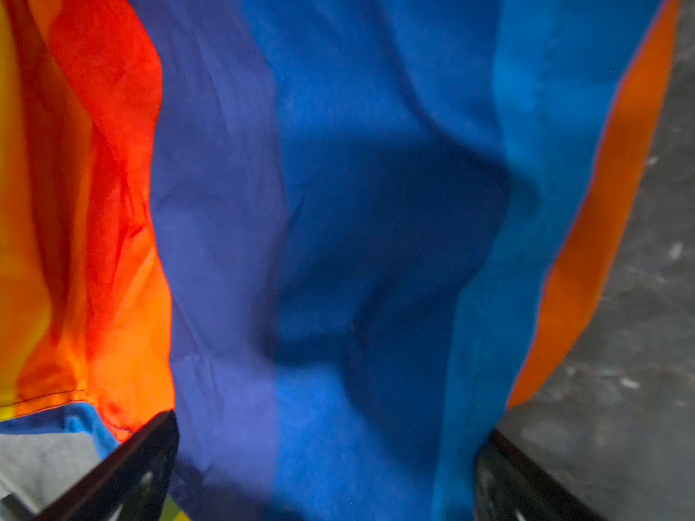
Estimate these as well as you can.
**Question:** How far off is the spot at 595,313 from whoever took this picture? Measure in meters. Roughly is fine. Answer in a sentence.
**Answer:** The distance from the camera to the spot at 595,313 is 0.08m.

**Question:** For the spot at 153,157 and the spot at 346,84, whose distance to the camera is larger? Answer in a sentence.
**Answer:** Out of the spot at 153,157 and the spot at 346,84, the one further from the camera is the spot at 153,157.

**Question:** Pick the nearer of the spot at 133,463 and the spot at 568,481. Answer in a sentence.
**Answer:** Between the spot at 133,463 and the spot at 568,481, the one closer to the camera is the spot at 133,463.

**Question:** Distance of the spot at 592,290 from the lens? Measure in meters. Roughly is fine. Answer in a sentence.
**Answer:** The z-distance from the camera to the spot at 592,290 is 0.08m.

